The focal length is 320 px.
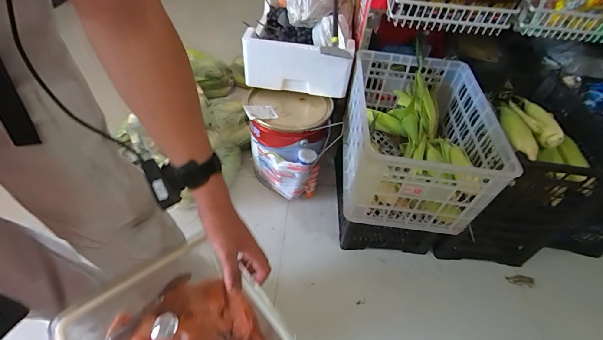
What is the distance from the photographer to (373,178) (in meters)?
0.739

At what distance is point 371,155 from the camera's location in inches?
27.36

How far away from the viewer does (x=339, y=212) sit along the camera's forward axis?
1168 mm

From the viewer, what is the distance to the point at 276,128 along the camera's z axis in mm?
1002

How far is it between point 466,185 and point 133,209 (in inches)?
29.31

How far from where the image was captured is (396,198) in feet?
2.666

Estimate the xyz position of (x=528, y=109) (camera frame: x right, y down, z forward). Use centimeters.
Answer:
(66.9, -17.7, 92.8)

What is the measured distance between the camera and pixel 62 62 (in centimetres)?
43.6

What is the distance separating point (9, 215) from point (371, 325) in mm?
878

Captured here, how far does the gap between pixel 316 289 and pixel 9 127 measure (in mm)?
826

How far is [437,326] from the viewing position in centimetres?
94.4

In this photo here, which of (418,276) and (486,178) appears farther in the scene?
(418,276)

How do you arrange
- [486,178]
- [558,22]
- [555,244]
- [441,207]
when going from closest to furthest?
1. [486,178]
2. [441,207]
3. [558,22]
4. [555,244]

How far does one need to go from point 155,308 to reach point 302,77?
0.790 metres

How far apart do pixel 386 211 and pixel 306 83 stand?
0.494 m

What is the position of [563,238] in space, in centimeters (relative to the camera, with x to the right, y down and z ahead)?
(90.1, 23.4, 108.4)

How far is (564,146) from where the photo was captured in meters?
0.902

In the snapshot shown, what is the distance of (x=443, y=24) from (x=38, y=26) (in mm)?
952

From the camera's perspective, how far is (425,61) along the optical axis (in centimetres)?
100.4

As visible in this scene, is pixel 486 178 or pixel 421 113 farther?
pixel 421 113

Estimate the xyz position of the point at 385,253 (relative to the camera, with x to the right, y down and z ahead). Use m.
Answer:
(0.285, 0.285, 1.074)

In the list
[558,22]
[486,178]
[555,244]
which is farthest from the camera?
[555,244]

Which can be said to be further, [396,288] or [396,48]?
[396,48]
